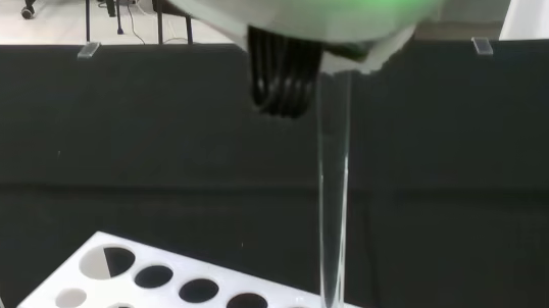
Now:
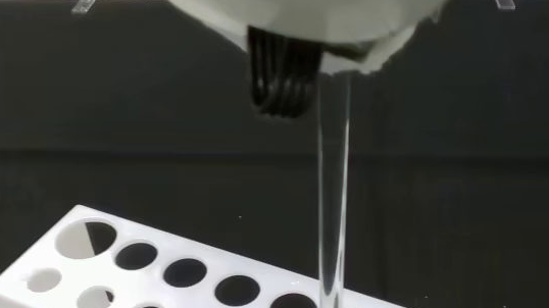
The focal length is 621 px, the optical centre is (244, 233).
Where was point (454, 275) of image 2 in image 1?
[442, 296]
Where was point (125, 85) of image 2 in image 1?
[130, 124]
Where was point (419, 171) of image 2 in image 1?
[408, 202]
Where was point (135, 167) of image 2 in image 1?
[142, 200]
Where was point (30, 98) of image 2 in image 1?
[41, 137]
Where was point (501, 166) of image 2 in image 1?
[483, 197]
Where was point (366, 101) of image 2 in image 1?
[357, 138]
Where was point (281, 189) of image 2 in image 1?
[280, 218]
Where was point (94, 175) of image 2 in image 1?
[104, 208]
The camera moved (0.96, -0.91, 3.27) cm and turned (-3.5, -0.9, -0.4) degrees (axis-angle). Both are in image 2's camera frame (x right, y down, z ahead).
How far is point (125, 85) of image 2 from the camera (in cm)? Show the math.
Match in image 1: (130, 124)
Lens distortion: small
Without the rotation = (130, 124) rotated by (3.5, 0.9, 0.4) degrees = (140, 84)
Disparity in x = 140 − 125 = 15 px
Pixels from centre = 140 − 244 = -104 px
Depth = (focal length × move right − pixels from centre × move ahead) ÷ disparity = (621 × 0.96 − (-104) × 3.27) ÷ 15 = (596.16 − (-340.08)) ÷ 15 = 936.24 ÷ 15 = 62.4 cm
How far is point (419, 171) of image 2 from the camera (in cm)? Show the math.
Match in image 1: (408, 202)
Lens distortion: small
Without the rotation = (408, 202) rotated by (3.5, 0.9, 0.4) degrees = (420, 165)
Disparity in y = 165 − 171 = -6 px, too small to triangulate
Depth by eye ≈ 49.5 cm
